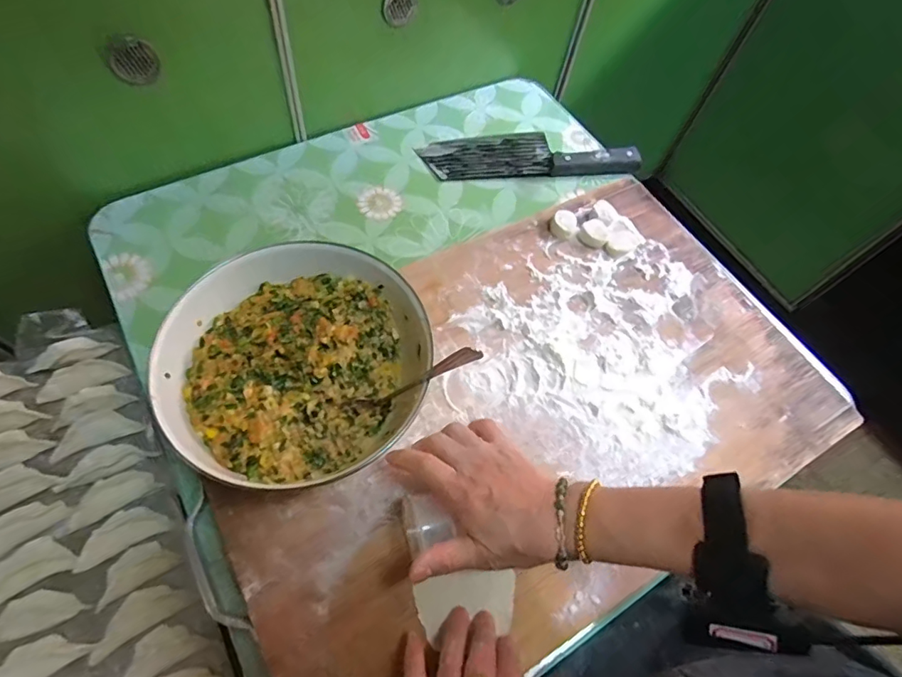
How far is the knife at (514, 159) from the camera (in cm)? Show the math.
Opposite edges: (421, 159), (638, 150)
Actual size parallel to the image plane ≈ 27.4 cm
Size in the image = √((638 − 421)² + (159 − 150)²) = 217 px
Focal length ≈ 500 px
Distance from the camera = focal length × actual size ÷ size in the image = 500 × 27.4 ÷ 217 = 63.1 cm
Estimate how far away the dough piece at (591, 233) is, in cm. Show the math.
Opposite edges: (577, 234), (608, 233)
Actual size parallel to the image plane ≈ 3.5 cm
Size in the image = √((608 − 577)² + (234 − 233)²) = 31 px
Distance from the camera = focal length × actual size ÷ size in the image = 500 × 3.5 ÷ 31 = 56.5 cm
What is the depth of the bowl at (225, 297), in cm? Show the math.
Opposite edges: (147, 366), (432, 364)
Actual size parallel to the image plane ≈ 23.8 cm
Size in the image = √((432 − 147)² + (366 − 364)²) = 285 px
Distance from the camera = focal length × actual size ÷ size in the image = 500 × 23.8 ÷ 285 = 41.8 cm
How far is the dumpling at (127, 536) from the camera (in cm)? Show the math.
Opposite edges: (72, 570), (172, 522)
Actual size parallel to the image plane ≈ 9.1 cm
Size in the image = √((172 − 72)² + (570 − 522)²) = 111 px
Distance from the camera = focal length × actual size ÷ size in the image = 500 × 9.1 ÷ 111 = 41.0 cm
